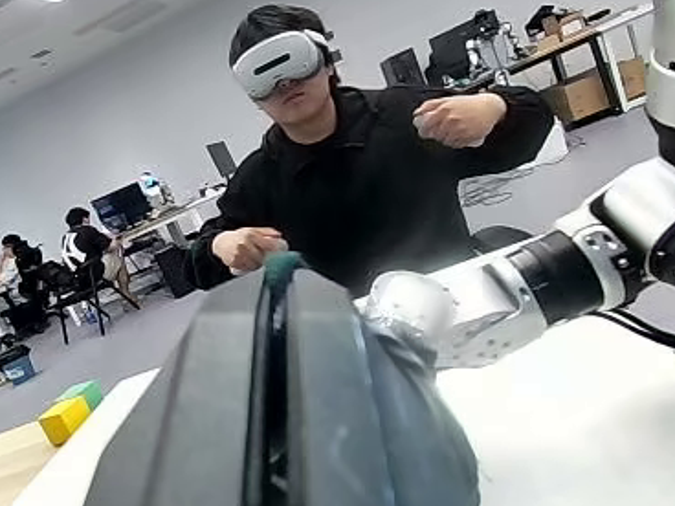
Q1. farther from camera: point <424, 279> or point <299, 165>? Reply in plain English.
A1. Measured from the camera, the farther of point <424, 279> and point <299, 165> is point <299, 165>.

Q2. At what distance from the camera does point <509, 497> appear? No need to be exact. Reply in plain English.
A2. Measured from the camera, point <509, 497> is 0.37 meters away.

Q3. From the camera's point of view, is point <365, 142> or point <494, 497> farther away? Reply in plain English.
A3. In this photo, of point <494, 497> and point <365, 142>, the more distant one is point <365, 142>.

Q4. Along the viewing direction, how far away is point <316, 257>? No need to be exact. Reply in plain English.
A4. The distance from the camera to point <316, 257> is 1.06 meters.

